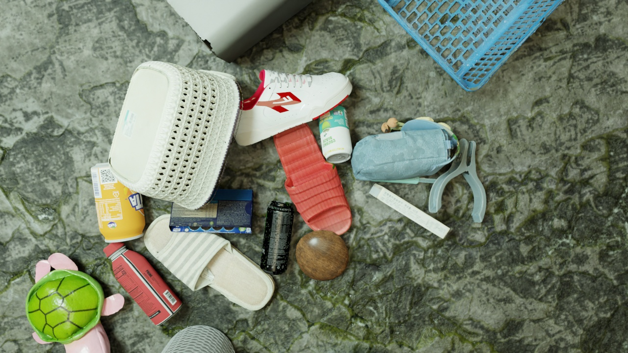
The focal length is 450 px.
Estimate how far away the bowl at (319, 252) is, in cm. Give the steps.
Edge pixels: (295, 255), (348, 255)
Physical size parallel to the image plane: about 10.3 cm
Size in pixels = 348 - 295 = 53 px
Distance = focal length * physical size / size in pixels = 450 * 10.3 / 53 = 87.5 cm
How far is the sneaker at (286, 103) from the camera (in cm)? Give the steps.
Edge pixels: (235, 131), (352, 84)
Physical size parallel to the image plane: about 22.7 cm
Size in pixels = sqrt((352 - 235)^2 + (131 - 84)^2) = 126 px
Distance = focal length * physical size / size in pixels = 450 * 22.7 / 126 = 81.1 cm
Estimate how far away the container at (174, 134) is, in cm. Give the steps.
Edge pixels: (193, 69), (155, 198)
Physical size parallel to the image plane: about 22.8 cm
Size in pixels = sqrt((193 - 155)^2 + (198 - 69)^2) = 134 px
Distance = focal length * physical size / size in pixels = 450 * 22.8 / 134 = 76.6 cm
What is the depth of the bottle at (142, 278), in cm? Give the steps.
Edge pixels: (109, 243), (170, 317)
Physical size parallel to the image plane: about 18.1 cm
Size in pixels = sqrt((170 - 109)^2 + (317 - 243)^2) = 96 px
Distance = focal length * physical size / size in pixels = 450 * 18.1 / 96 = 84.8 cm
